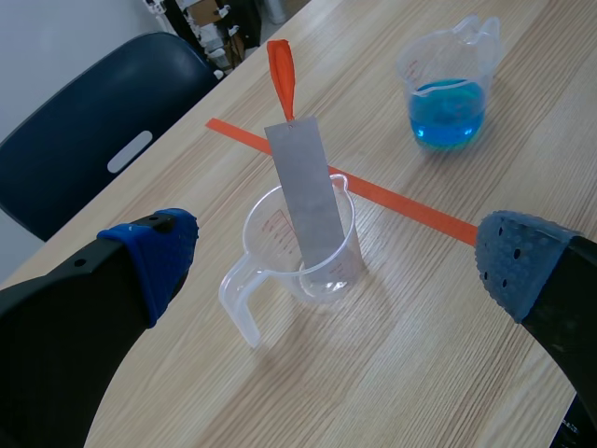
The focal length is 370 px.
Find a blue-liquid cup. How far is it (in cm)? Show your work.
Position in the image: (446, 67)
Edge pixels: (444, 29), (471, 138)
Apparent size = √((471 − 444)² + (138 − 29)²) = 112 px
True size ≈ 11.2 cm
Depth = focal length × true size ÷ apparent size = 370 × 11.2 ÷ 112 = 37.0 cm
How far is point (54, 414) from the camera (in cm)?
6.9
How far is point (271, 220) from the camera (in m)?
0.326
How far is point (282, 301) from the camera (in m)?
0.352
